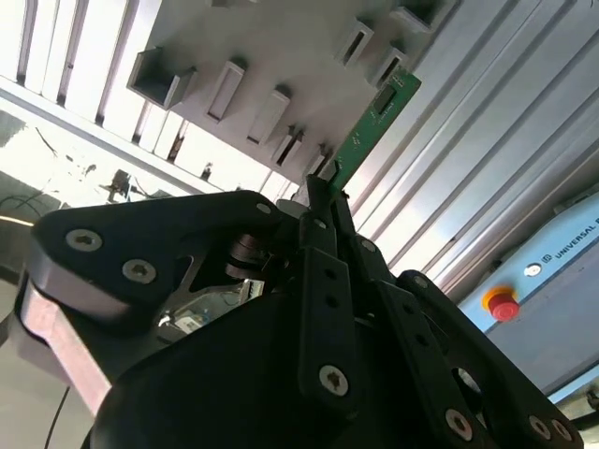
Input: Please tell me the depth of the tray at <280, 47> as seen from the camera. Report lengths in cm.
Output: From the viewpoint of this photo, the tray at <280, 47> is 32.4 cm away.
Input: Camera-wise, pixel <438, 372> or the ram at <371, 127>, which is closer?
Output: Of pixel <438, 372> and the ram at <371, 127>, nearest the camera position is pixel <438, 372>.
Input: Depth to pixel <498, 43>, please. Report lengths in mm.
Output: Pixel <498, 43> sits 317 mm from the camera.
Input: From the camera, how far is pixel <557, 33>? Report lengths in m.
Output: Pixel <557, 33> has a depth from the camera of 0.311 m.
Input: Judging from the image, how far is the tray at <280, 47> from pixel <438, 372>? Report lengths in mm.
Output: Between the tray at <280, 47> and pixel <438, 372>, the distance is 311 mm.
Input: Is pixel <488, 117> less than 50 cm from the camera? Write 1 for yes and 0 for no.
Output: 1
